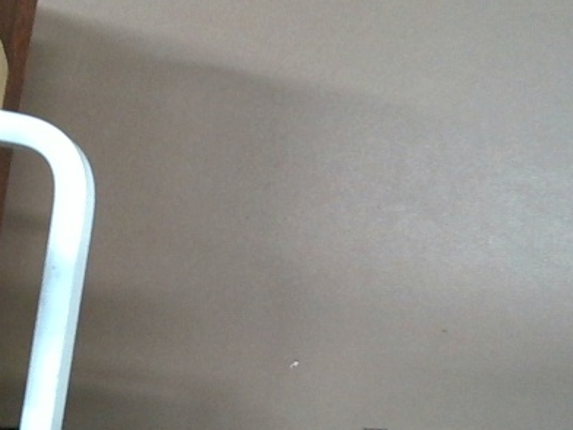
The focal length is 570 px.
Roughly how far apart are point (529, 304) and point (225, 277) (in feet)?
0.501

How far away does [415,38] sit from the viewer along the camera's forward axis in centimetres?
29.8

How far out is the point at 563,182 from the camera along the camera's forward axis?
299 mm

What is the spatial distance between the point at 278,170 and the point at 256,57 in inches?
2.30

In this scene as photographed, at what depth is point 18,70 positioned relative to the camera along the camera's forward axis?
16.7 cm

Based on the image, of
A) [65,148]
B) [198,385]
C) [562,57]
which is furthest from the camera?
[562,57]

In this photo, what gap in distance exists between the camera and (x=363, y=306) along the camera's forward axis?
0.286m

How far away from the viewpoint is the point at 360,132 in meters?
0.293

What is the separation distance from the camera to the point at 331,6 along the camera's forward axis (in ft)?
0.971

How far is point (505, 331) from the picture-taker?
29.1 cm

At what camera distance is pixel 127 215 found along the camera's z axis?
0.280 meters

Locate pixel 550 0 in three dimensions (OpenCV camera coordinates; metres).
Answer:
(0.132, -0.108, 0.306)

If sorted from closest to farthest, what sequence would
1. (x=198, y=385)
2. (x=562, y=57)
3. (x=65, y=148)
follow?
(x=65, y=148) < (x=198, y=385) < (x=562, y=57)

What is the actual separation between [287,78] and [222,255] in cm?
9.5

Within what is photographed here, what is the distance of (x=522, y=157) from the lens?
299mm

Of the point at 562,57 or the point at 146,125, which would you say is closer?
the point at 146,125

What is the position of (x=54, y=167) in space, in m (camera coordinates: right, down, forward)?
(-0.053, -0.011, 0.127)

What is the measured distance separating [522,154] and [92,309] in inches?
9.05

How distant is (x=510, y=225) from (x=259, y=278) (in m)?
0.129

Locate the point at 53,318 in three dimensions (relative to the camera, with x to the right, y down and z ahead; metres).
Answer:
(-0.053, 0.024, 0.124)

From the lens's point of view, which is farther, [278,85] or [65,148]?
[278,85]

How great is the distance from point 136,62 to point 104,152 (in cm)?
4.9
